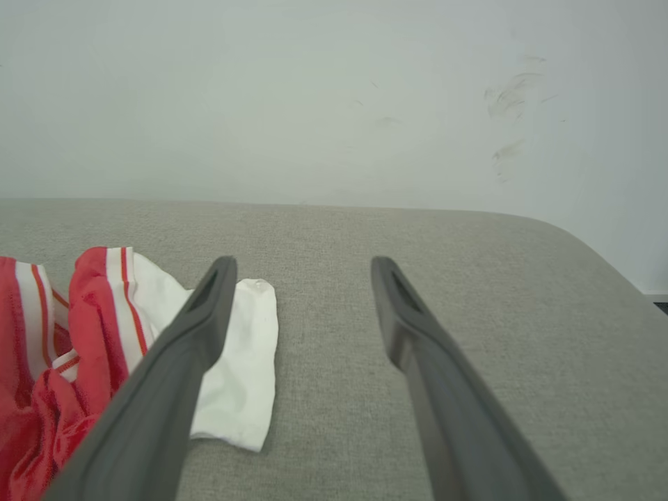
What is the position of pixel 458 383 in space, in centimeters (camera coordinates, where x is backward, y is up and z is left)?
(-6.9, -2.6, -2.4)

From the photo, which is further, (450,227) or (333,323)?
(450,227)

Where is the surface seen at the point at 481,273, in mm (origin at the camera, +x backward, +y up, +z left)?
(-329, -21, -137)

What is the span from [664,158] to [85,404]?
2.872 ft

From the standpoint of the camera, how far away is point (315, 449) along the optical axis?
0.183 m

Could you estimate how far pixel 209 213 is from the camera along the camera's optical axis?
0.395m

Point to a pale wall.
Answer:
(274, 104)

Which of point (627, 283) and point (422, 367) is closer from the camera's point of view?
point (422, 367)

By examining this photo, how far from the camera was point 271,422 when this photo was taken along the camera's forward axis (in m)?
0.192

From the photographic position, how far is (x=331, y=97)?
54.2 centimetres

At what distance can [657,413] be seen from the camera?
0.221 metres

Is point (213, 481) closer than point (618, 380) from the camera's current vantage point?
Yes

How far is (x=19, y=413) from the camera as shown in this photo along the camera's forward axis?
0.128 meters

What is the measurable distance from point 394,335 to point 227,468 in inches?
5.60

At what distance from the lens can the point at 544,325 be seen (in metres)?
0.278

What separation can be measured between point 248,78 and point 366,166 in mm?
243

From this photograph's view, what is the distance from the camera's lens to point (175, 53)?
497 mm

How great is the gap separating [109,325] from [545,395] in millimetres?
273

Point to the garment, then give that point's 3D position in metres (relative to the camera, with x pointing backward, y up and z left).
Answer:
(31, 390), at (-0.153, -0.071, 0.152)
